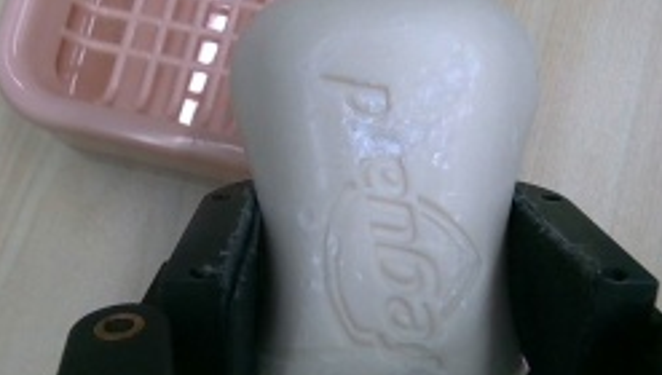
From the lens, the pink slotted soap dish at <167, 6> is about 0.158 metres away.
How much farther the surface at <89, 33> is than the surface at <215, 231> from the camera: 0.076 metres.
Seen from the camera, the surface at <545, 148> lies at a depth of 0.165 metres.
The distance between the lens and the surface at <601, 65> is 0.169 metres.
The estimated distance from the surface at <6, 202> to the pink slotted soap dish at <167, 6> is 0.072 metres.
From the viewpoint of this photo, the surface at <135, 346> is 0.064 metres away.
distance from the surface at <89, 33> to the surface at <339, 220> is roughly 0.112 metres
